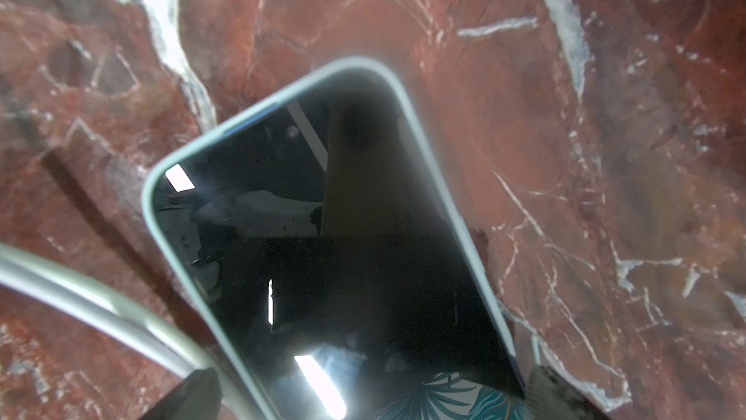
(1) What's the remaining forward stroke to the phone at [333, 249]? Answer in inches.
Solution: Approximately 0.7 inches.
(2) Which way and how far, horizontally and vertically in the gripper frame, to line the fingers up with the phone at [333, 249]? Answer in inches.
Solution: 0.4 inches left and 1.2 inches up.
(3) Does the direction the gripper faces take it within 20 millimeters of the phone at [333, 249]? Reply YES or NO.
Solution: NO.
